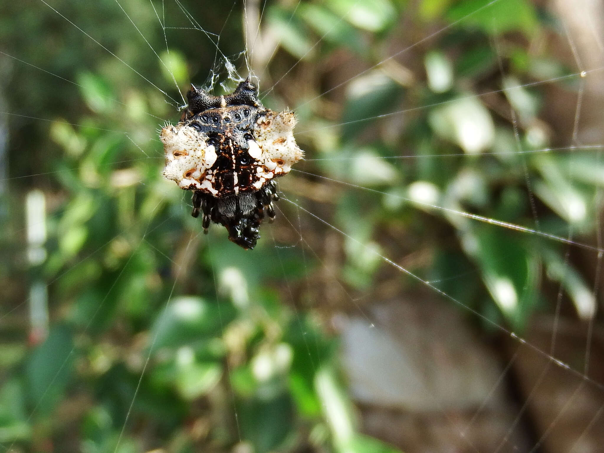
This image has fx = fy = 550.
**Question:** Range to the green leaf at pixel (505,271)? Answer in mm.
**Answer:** 188mm.

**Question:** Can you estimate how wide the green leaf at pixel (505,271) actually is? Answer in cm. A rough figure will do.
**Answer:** 2cm.

